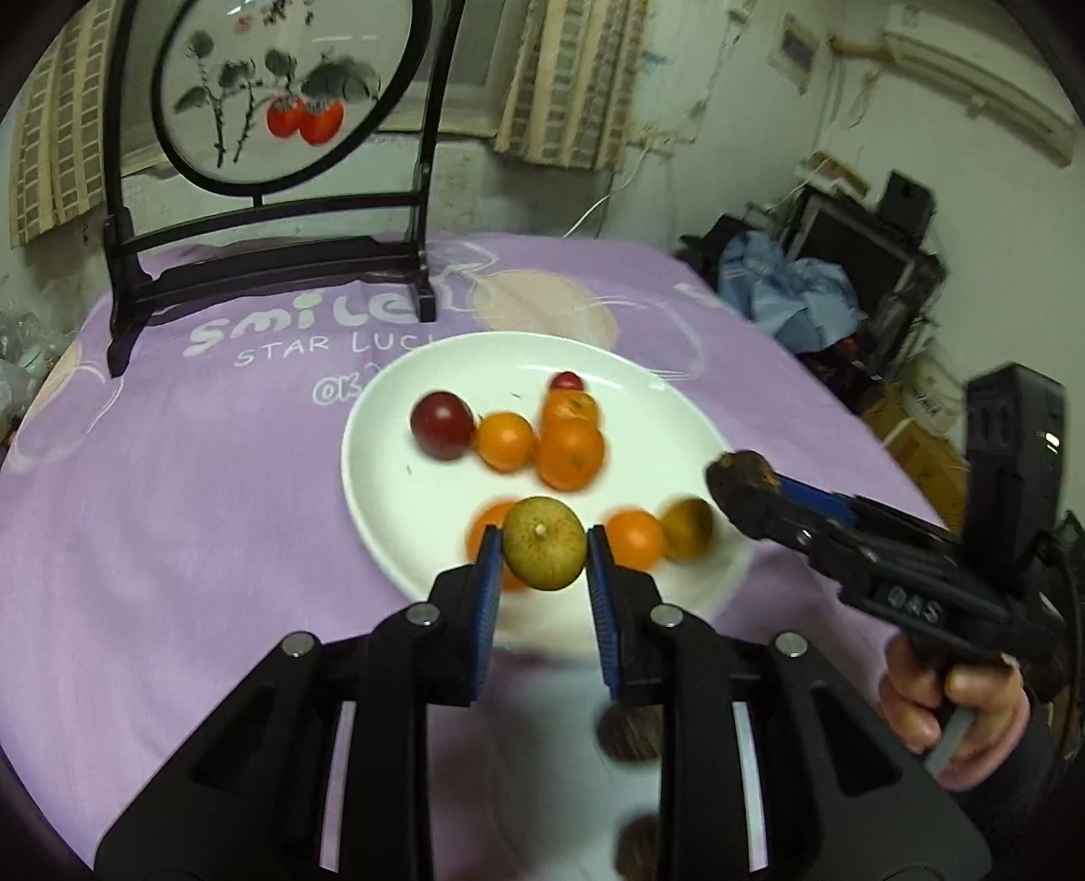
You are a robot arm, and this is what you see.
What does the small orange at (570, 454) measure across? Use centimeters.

approx. 4.0cm

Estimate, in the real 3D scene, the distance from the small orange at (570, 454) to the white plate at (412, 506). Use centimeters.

approx. 9.4cm

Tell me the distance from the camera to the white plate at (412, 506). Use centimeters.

approx. 22.4cm

